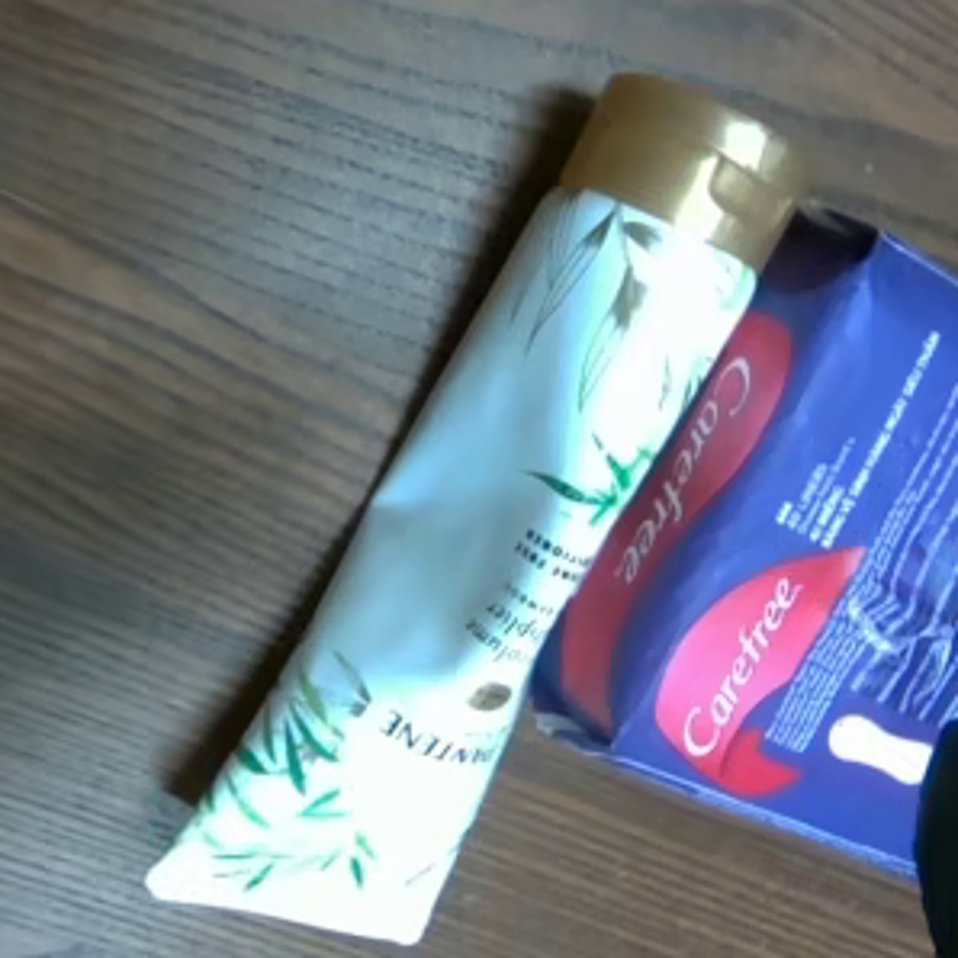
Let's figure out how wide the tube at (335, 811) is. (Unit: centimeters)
roughly 4.9 cm
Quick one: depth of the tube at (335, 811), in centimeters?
roughly 23.1 cm
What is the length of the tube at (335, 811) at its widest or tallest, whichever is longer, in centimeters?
roughly 20.4 cm
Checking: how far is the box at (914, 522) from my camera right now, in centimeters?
roughly 21.3 cm
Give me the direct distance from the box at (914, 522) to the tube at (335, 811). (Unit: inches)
roughly 5.4 in
